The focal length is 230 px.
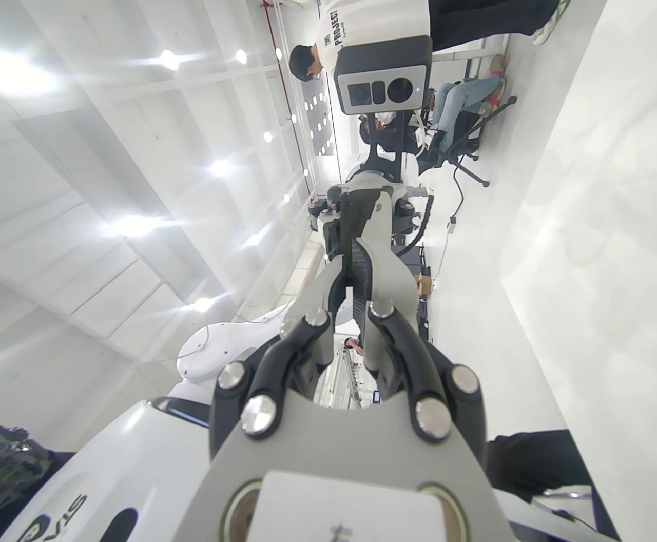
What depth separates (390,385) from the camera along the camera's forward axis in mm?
77

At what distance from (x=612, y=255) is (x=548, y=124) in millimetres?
1641

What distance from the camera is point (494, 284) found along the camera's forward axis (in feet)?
6.479

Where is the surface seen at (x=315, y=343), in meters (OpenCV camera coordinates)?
(-0.011, 0.031, 0.079)

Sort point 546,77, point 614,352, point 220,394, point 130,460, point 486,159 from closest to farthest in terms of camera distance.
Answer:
point 220,394
point 614,352
point 130,460
point 546,77
point 486,159

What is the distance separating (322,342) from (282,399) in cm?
2.3

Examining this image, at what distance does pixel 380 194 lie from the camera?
5.50 inches

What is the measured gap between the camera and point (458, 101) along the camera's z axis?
1869 mm

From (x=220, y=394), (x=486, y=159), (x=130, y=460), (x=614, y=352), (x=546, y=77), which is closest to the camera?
(x=220, y=394)

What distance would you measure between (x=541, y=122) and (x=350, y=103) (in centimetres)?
184.5

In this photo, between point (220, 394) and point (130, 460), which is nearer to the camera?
point (220, 394)

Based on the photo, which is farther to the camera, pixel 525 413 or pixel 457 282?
pixel 457 282

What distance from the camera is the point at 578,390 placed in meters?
0.242

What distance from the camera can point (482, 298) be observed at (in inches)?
87.13

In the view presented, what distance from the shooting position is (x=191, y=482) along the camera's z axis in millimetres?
285

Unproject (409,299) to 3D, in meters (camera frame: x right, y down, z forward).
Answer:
(0.025, 0.019, 0.092)

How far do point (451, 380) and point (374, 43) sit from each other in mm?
201

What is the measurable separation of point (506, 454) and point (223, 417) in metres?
1.054

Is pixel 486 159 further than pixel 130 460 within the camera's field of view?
Yes

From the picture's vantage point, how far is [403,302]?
91 mm

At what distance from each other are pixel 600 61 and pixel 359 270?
354mm

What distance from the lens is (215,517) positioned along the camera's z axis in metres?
0.045

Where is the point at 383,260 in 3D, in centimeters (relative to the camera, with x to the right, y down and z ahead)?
(1.5, 0.3, 10.1)
